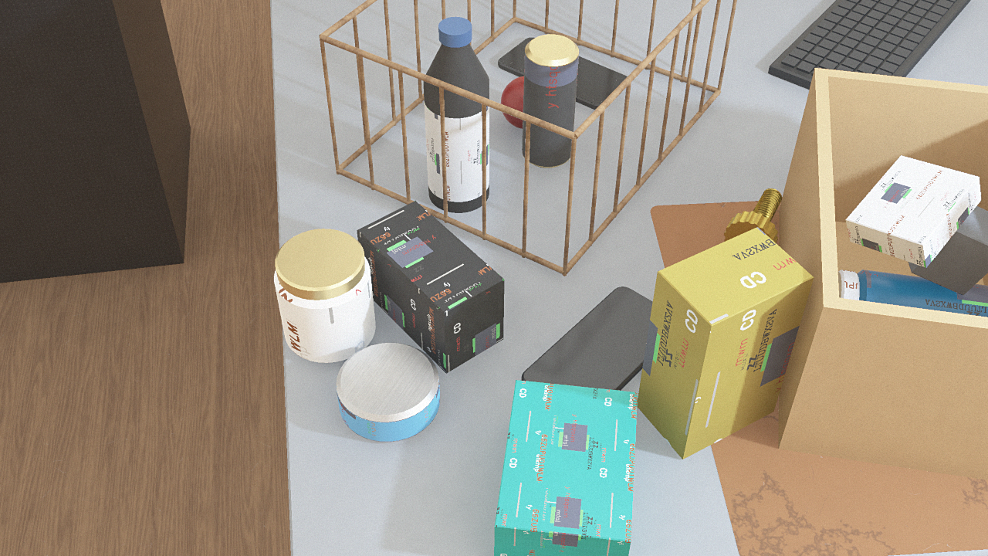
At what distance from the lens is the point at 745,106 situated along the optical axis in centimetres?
123.5

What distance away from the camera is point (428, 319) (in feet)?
3.074

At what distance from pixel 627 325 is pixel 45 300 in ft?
4.827

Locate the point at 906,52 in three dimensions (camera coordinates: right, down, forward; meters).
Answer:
(0.479, -0.261, 1.281)

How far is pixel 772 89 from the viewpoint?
4.128 ft

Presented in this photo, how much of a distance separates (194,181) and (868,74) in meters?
1.670

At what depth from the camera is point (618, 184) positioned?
1.073 metres

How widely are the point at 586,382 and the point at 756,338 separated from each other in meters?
0.169

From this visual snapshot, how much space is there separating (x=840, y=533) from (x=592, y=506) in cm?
20.3

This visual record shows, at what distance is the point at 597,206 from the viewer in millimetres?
1115

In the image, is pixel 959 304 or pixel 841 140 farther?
pixel 841 140

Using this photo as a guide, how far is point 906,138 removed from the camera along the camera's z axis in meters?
1.014

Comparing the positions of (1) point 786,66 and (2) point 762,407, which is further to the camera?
(1) point 786,66

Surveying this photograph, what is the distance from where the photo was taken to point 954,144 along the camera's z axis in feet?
3.308

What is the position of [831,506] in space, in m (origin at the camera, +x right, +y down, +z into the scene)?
(0.265, 0.179, 0.867)

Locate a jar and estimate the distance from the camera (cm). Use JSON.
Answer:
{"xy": [325, 295], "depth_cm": 90.6}

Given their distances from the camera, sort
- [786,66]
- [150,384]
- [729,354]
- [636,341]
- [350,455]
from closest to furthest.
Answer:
[729,354] < [350,455] < [636,341] < [786,66] < [150,384]

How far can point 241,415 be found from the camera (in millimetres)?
1907
